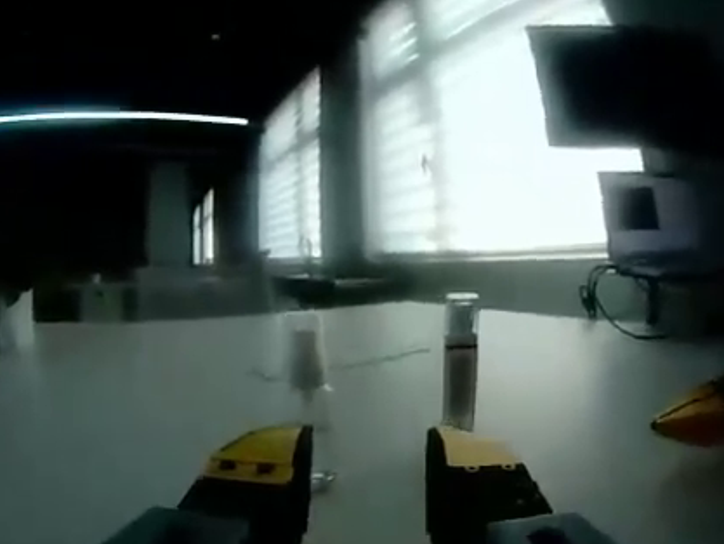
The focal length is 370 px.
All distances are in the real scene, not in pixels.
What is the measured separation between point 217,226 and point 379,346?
4.152 meters

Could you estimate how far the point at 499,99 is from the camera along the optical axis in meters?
1.467

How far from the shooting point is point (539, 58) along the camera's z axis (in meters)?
0.801

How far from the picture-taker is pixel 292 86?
10.550ft

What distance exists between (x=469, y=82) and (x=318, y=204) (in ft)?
5.062

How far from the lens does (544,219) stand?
1.347 metres

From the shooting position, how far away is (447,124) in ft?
5.731

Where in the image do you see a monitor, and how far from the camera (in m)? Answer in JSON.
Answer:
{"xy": [620, 86], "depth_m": 0.714}

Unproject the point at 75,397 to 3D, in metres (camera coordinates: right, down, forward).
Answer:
(-0.344, 0.149, 0.332)

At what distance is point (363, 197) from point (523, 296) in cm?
126.6

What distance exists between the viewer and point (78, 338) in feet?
2.202

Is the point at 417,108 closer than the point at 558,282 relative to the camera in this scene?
No

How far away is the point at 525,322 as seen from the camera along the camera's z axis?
87.4 centimetres

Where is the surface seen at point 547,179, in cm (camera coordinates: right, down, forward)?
(73.4, -36.4, 131.3)

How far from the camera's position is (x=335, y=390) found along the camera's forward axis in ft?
1.439

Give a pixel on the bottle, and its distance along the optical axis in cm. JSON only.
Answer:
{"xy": [460, 364], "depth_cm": 28.9}

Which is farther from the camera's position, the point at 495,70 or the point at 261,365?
the point at 495,70

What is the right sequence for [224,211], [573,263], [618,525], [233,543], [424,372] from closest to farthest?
[233,543] → [618,525] → [424,372] → [573,263] → [224,211]

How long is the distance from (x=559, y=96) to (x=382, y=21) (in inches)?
73.00
